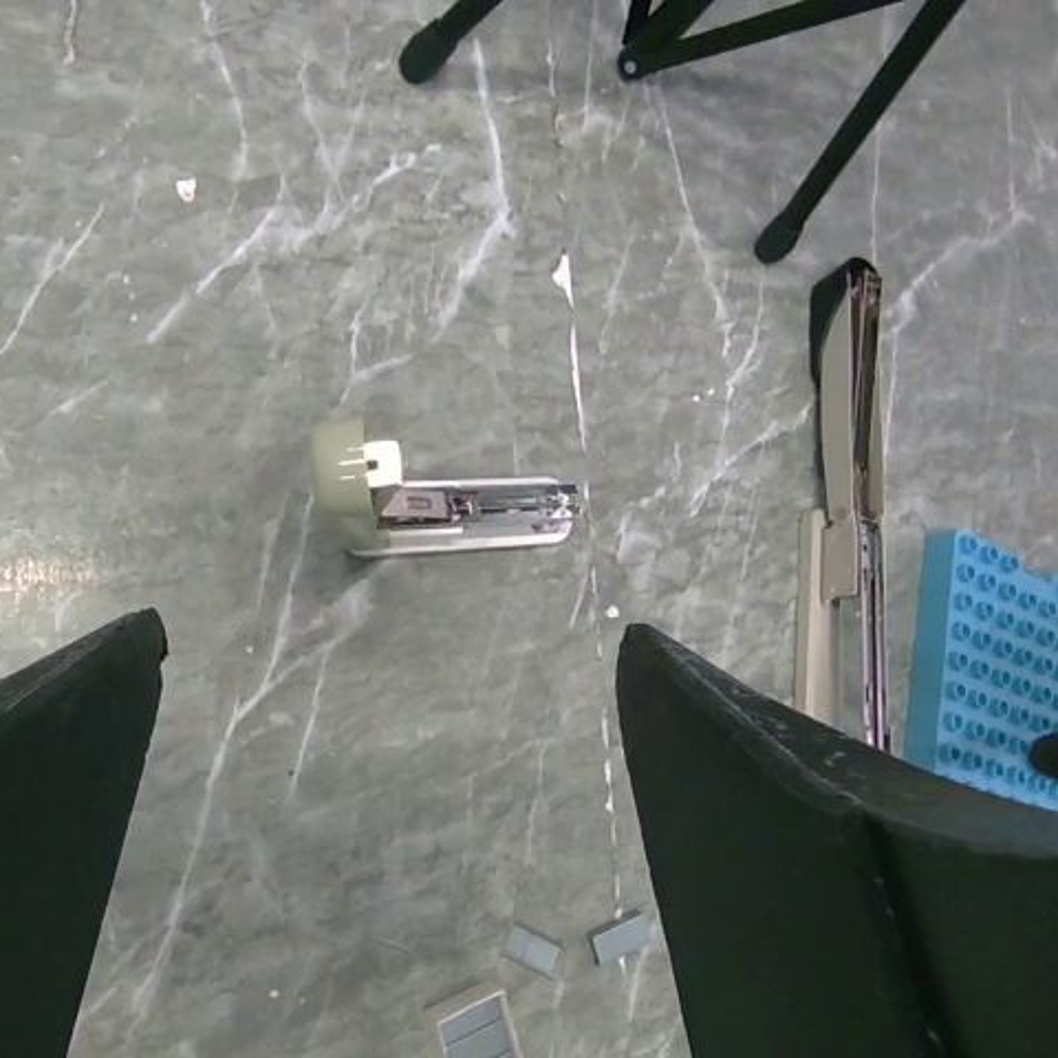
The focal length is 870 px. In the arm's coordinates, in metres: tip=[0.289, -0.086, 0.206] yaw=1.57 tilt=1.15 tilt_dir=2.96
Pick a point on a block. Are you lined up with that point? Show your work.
Block: pixel (1010, 666)
Spot straight below the gripper: (214, 687)
Error right in the image ≈ 0.412 m
Error up in the image ≈ 0.023 m
Image right, in the arm's axes = (cos(yaw), sin(yaw)) = (cos(1.57), sin(1.57)) = (0.001, 1.000)
Image up, in the arm's axes = (-sin(yaw), cos(yaw)) = (-1.000, 0.001)
Move = error right × image right + error up × image up = 0.412 × (0.001, 1.000) + 0.023 × (-1.000, 0.001) = (-0.023, 0.412) m
New position = tip + move = (0.289, -0.086) + (-0.023, 0.412) = (0.266, 0.326) m
Distance to move = √((-0.023)² + 0.412²) = 0.413 m
Lined up (within 0.02 m)? 0.413 ≥ 0.02, so no
